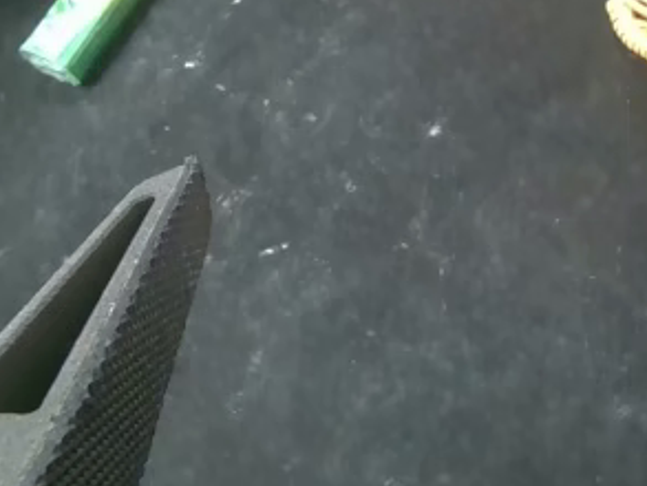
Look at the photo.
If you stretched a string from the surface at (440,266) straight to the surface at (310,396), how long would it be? 6.1 cm
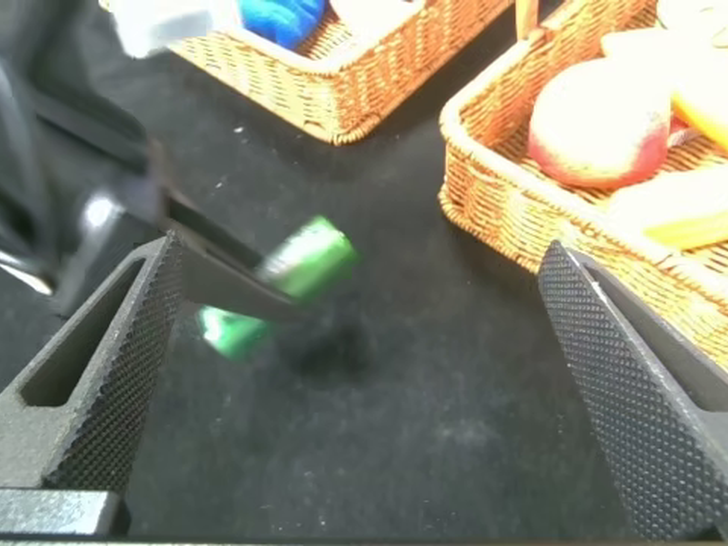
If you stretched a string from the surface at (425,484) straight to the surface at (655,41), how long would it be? 28.4 cm
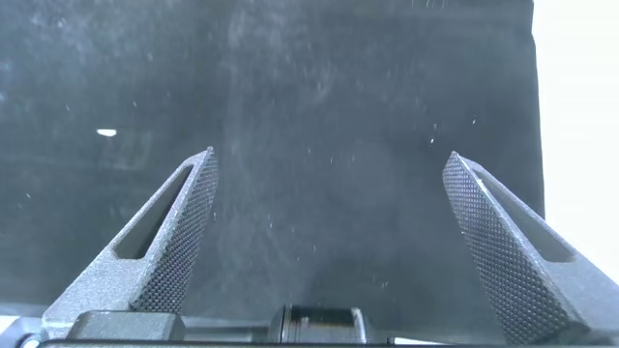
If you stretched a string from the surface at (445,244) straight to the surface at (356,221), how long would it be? 9.7 cm
